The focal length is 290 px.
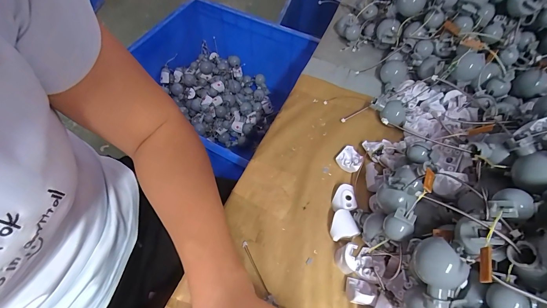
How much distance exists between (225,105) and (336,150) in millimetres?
536

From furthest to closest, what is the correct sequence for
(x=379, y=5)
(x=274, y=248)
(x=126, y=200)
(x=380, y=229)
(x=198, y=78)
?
(x=198, y=78) > (x=379, y=5) > (x=126, y=200) > (x=274, y=248) > (x=380, y=229)

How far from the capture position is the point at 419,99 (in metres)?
0.421

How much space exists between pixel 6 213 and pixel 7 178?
23 mm

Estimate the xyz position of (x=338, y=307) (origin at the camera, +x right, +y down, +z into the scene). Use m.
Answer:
(0.065, 0.155, 0.291)

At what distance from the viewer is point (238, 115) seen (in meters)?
0.851

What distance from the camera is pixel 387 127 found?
412mm

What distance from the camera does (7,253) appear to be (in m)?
0.190

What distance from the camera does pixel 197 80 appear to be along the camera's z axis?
0.880m

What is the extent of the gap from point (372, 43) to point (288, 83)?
443mm

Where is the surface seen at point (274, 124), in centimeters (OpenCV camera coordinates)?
(0.1, -4.2, 41.6)

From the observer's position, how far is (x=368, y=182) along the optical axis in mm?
344

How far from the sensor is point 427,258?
218 millimetres

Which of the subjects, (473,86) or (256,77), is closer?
(473,86)

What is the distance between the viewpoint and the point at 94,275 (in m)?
0.321

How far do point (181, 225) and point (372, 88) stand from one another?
35.3 cm

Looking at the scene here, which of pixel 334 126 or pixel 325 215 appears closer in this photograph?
pixel 325 215

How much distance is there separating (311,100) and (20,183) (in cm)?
35.1

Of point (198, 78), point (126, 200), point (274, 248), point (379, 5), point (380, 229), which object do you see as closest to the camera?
point (380, 229)

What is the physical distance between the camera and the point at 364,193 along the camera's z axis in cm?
36.0

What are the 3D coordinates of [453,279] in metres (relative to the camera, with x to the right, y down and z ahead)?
(0.131, 0.091, 0.210)

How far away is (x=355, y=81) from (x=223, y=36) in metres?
0.658

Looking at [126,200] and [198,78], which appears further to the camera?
[198,78]
